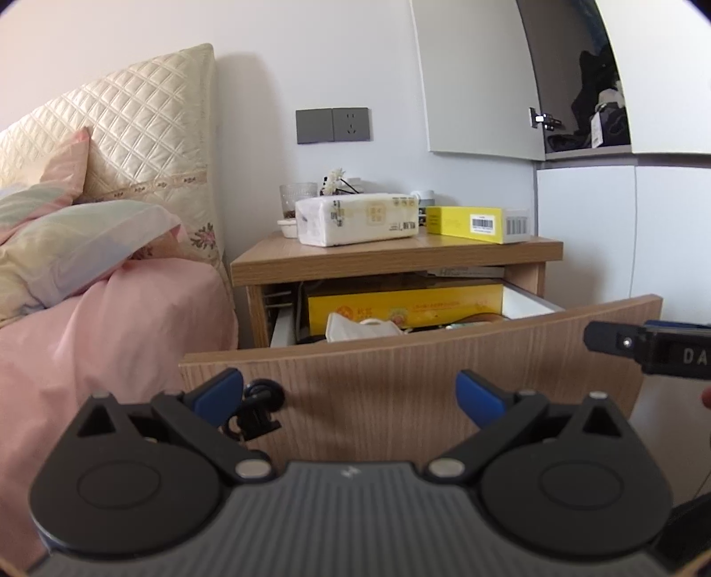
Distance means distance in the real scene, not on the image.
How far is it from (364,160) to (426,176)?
0.523 feet

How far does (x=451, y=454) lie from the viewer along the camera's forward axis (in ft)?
0.21

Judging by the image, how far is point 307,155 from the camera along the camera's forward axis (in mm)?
709

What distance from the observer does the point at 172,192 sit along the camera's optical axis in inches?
21.98

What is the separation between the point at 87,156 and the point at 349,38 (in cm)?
67.9

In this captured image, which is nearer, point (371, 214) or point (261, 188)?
point (371, 214)

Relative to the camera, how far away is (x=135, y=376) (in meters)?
0.25

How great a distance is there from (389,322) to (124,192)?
58.8 cm

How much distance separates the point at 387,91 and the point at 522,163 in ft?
1.36

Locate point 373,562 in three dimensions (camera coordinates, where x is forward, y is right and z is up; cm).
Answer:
(3.7, 0.3, -3.9)

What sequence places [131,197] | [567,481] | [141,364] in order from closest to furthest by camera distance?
[567,481] → [141,364] → [131,197]

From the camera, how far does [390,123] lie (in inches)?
27.98

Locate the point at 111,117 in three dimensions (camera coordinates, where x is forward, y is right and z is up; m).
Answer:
(0.493, -0.528, 0.390)

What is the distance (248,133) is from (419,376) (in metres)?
0.71

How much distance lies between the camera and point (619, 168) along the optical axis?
18.53 inches

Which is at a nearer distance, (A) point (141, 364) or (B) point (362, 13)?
(A) point (141, 364)

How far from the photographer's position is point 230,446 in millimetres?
66

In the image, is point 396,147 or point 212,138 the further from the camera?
point 396,147

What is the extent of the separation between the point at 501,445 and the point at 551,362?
0.553 ft

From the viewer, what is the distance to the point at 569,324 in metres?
0.19

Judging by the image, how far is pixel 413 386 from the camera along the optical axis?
0.18 metres

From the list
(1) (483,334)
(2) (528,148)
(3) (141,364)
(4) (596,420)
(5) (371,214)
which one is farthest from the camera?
(2) (528,148)

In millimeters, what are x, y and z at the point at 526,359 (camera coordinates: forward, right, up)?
(193, 114, -42)
